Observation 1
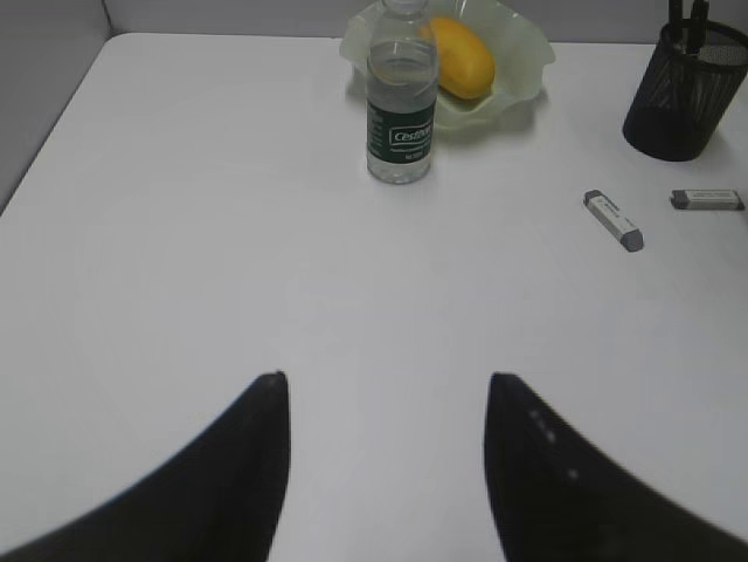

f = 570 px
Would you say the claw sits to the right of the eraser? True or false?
False

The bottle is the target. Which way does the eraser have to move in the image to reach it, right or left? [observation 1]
Left

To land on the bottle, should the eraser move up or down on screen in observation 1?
Up

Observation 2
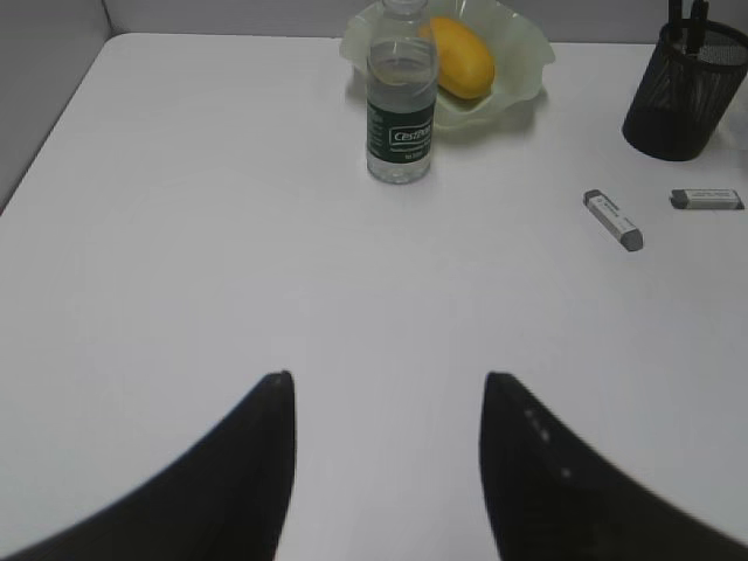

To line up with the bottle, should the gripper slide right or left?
Right

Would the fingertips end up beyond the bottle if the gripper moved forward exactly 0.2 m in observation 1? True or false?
False

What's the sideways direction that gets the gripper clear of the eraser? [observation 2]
Left

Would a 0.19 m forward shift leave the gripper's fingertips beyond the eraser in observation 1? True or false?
False

